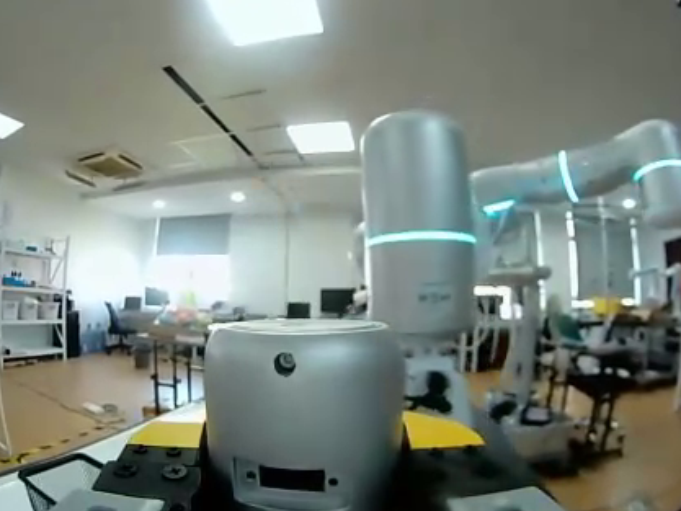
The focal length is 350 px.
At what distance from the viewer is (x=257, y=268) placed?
525.7 cm

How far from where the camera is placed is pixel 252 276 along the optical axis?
5242mm

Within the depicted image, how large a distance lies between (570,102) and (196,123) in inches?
134.65

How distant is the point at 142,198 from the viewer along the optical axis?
4.549 m

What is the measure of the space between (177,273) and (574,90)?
5833 millimetres

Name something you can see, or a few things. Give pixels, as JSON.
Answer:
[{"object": "silver cylindrical probe", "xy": [304, 420]}]

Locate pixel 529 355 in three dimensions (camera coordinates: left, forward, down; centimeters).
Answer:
(-124.6, 195.0, 63.1)

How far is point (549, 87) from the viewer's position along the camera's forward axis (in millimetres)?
2193

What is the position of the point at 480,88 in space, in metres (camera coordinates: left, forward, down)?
(-1.154, 2.406, -1.342)

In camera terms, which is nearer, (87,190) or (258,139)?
(258,139)

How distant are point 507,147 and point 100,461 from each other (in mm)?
4006

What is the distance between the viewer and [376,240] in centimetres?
27.3

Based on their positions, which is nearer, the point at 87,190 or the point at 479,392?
the point at 479,392

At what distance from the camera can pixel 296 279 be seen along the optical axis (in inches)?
205.75

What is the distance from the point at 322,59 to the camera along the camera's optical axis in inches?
85.09

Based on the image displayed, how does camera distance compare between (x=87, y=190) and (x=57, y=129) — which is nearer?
(x=57, y=129)

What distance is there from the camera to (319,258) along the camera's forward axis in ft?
17.265

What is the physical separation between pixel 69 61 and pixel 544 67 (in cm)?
348.4
